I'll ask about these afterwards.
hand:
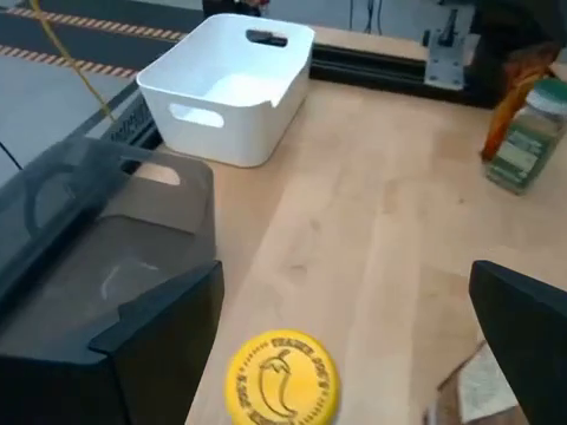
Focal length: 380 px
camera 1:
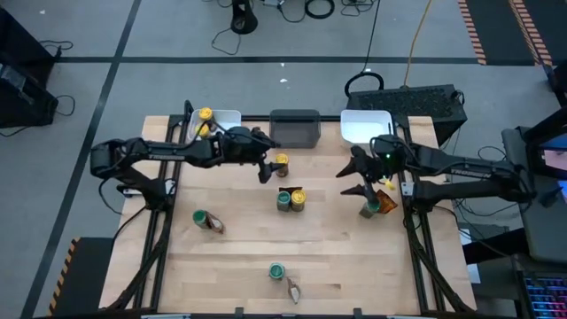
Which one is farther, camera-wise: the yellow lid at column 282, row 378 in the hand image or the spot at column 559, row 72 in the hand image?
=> the spot at column 559, row 72 in the hand image
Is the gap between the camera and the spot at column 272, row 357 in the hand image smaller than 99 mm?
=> no
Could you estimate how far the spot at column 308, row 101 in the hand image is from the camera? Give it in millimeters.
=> 502 mm
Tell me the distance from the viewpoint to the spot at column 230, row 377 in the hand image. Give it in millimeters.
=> 160 mm
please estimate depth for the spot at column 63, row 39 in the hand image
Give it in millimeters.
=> 2496 mm
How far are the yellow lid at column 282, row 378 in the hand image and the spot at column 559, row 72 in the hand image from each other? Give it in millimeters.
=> 642 mm
